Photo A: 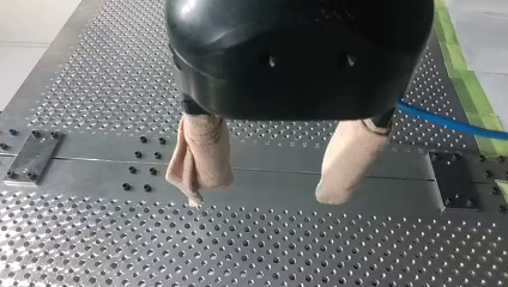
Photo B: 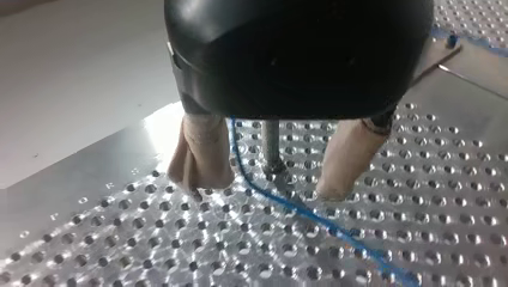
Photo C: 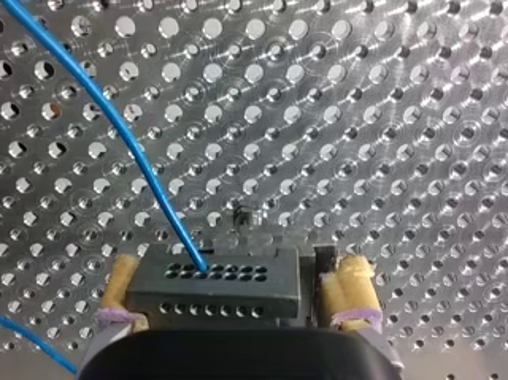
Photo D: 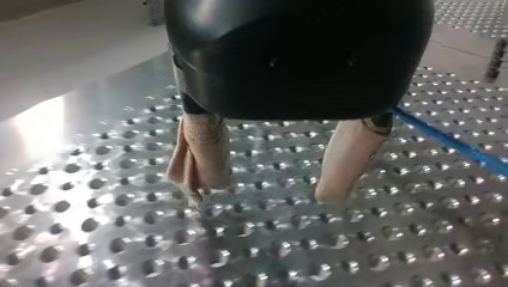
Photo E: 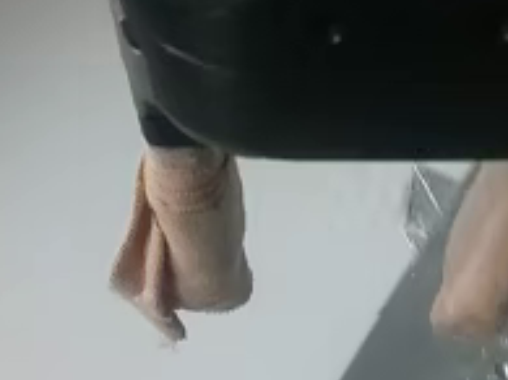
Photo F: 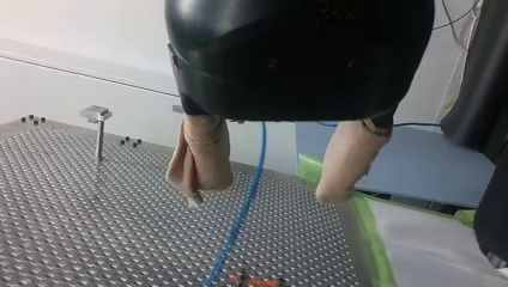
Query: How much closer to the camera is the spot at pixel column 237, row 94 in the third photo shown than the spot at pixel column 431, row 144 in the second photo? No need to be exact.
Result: 43 mm.
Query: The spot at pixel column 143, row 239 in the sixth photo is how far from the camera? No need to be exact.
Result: 546 mm.
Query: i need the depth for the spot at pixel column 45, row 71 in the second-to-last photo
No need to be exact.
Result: 1616 mm.
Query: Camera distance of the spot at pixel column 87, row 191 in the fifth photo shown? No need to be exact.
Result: 1357 mm.
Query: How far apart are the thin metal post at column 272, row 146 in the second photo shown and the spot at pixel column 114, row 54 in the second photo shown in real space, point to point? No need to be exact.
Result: 233 mm.
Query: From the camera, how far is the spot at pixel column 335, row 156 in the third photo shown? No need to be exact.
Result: 256 mm.
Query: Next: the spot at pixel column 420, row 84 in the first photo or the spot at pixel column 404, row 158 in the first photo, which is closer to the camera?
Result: The spot at pixel column 404, row 158 in the first photo.
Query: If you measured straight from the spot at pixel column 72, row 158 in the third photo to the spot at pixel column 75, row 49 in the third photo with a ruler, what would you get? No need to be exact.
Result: 55 mm.
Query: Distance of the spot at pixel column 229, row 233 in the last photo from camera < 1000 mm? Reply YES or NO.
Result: YES.
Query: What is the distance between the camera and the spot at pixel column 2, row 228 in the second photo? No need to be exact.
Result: 241 mm.
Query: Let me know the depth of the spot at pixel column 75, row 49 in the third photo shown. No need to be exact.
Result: 225 mm.
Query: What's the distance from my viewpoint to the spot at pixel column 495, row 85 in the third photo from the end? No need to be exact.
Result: 317 mm.
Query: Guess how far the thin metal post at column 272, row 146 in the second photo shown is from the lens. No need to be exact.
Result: 253 mm.
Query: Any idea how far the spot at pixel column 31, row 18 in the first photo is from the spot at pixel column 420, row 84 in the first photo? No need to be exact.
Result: 1779 mm.
